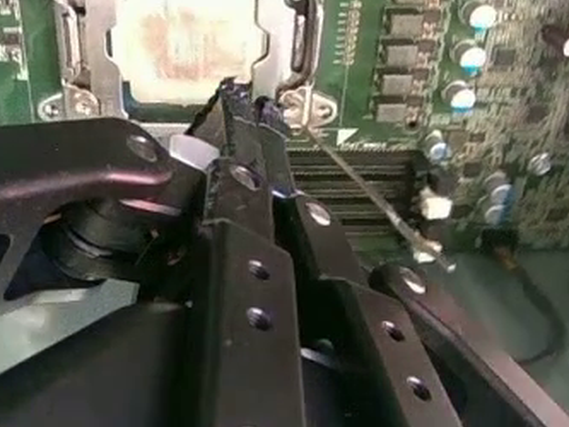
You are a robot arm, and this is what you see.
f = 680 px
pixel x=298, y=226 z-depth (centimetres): 12.1
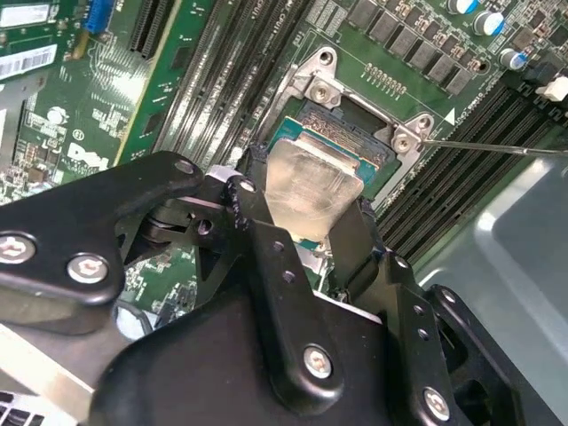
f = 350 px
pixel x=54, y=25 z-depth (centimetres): 11.2
